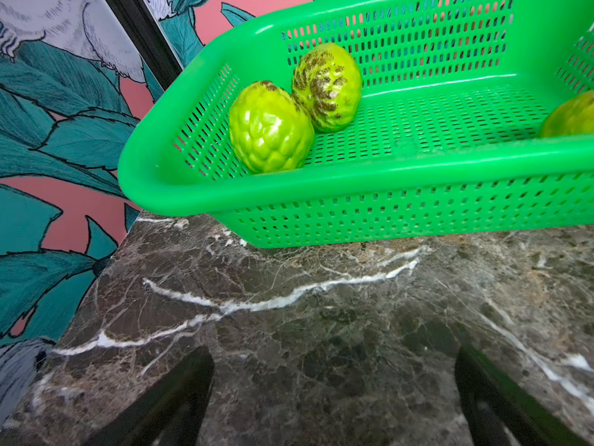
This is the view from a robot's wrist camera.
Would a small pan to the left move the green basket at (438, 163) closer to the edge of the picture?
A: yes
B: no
A
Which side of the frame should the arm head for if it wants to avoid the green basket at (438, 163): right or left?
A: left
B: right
A
